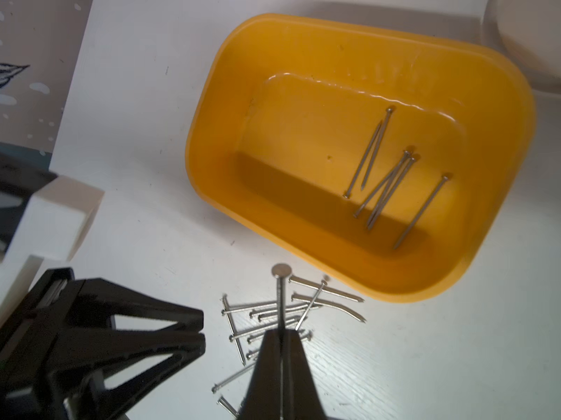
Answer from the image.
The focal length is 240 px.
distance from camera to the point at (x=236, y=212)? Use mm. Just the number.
210

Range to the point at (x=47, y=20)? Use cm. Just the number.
40.6

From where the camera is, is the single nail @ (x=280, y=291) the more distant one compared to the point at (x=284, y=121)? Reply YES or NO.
NO

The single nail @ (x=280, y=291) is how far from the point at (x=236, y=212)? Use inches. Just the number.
5.0

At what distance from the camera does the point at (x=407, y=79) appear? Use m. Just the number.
0.189

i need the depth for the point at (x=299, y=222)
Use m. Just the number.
0.245

